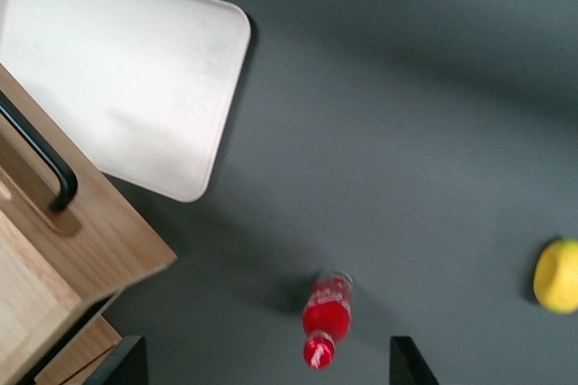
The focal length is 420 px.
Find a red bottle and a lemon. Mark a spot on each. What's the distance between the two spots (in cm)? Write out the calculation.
Red bottle: at (329, 307), depth ≈ 43.9 cm
Lemon: at (565, 266), depth ≈ 46.4 cm
Gap in the image plane ≈ 27.3 cm
Depth gap = 46.4 - 43.9 = 2.5 cm
Distance = √(gap in the image plane² + depth gap²) = √(27.3² + 2.5²) = 27.4 cm
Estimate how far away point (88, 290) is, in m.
0.293
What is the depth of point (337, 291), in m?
0.485
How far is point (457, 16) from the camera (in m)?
0.492
